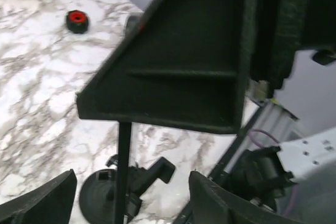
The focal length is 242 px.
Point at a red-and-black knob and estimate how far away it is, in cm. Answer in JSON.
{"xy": [76, 21], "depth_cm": 57.7}
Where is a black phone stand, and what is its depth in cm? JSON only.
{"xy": [107, 199], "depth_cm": 42.8}
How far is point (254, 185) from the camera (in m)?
0.42
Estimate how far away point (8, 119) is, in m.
0.46
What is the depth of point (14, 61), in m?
0.52
